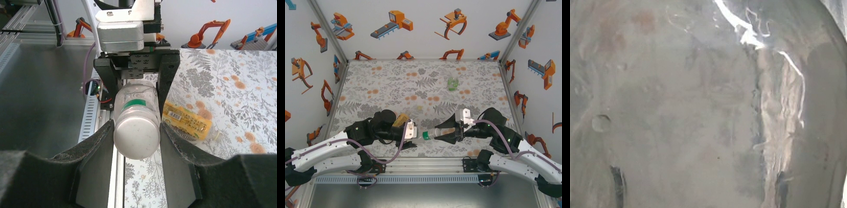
Operator: Quick one: the spot at (838, 1) or the spot at (684, 107), which is farther out from the camera?
a. the spot at (838, 1) b. the spot at (684, 107)
Robot: a. the spot at (838, 1)
Operator: Less than 5 cm between the lens and the spot at (610, 117)?
a. No b. Yes
Robot: a. No
Operator: For this image, determine the depth of the spot at (672, 69).
a. 6.4 cm b. 12.5 cm
Robot: a. 6.4 cm
Operator: Quick one: depth of the spot at (653, 126)?
a. 3.1 cm b. 6.5 cm
Robot: b. 6.5 cm
